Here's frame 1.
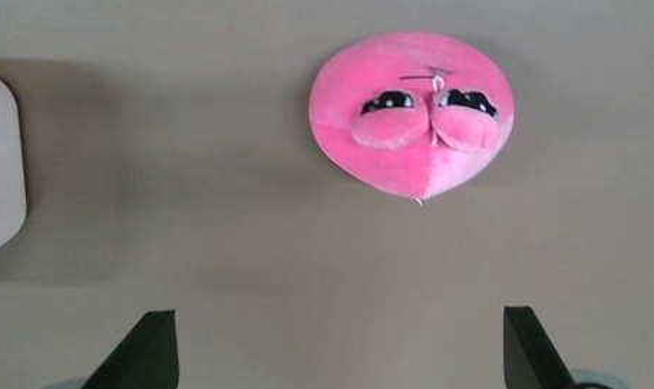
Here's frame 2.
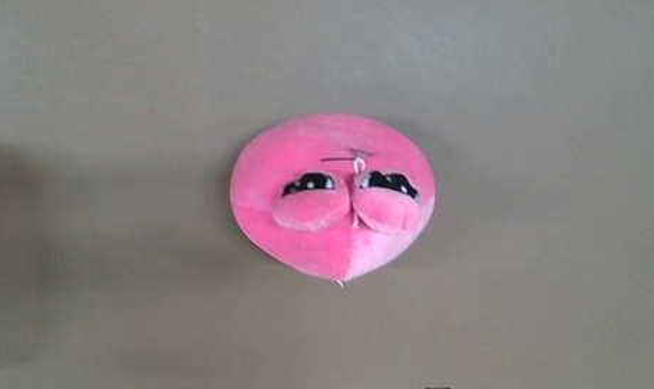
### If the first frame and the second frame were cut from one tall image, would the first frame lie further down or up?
Down

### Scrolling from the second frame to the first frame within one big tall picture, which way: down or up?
Down

